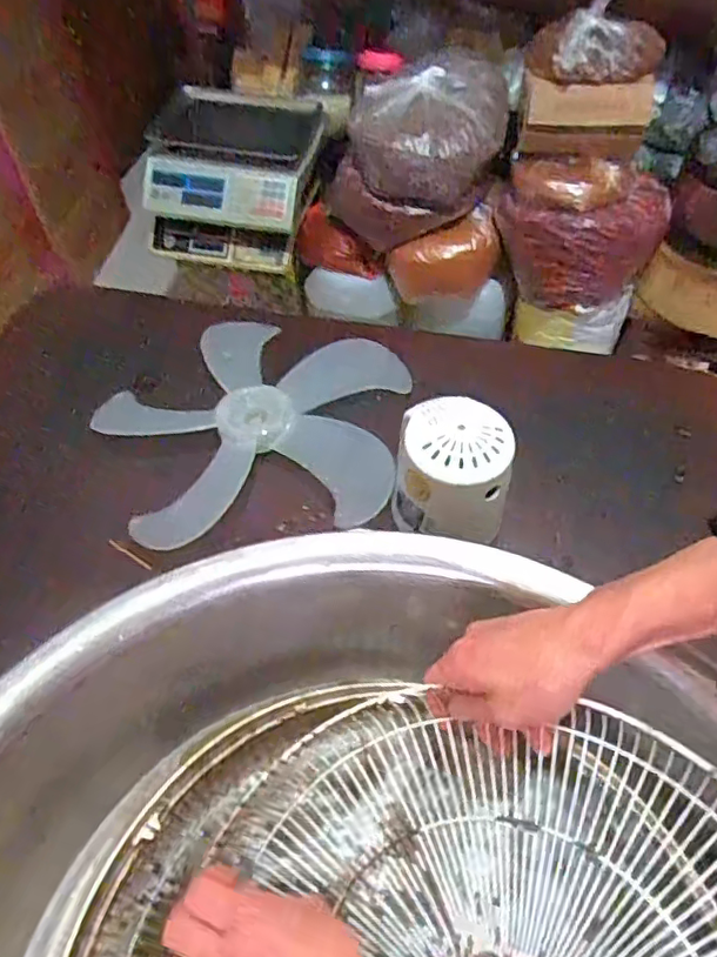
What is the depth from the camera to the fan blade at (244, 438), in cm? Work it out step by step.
Edge pixels: (118, 393), (410, 391)
True size across the line of sight ≈ 34.4 cm
Apparent size = √((410 − 118)² + (393 − 391)²) = 292 px
Focal length ≈ 670 px
Depth = focal length × true size / apparent size = 670 × 34.4 / 292 = 78.9 cm
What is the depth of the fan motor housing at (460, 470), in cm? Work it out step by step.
Edge pixels: (455, 396), (455, 539)
True size across the line of sight ≈ 14.3 cm
Apparent size = 539 − 396 = 143 px
Depth = focal length × true size / apparent size = 670 × 14.3 / 143 = 67.0 cm
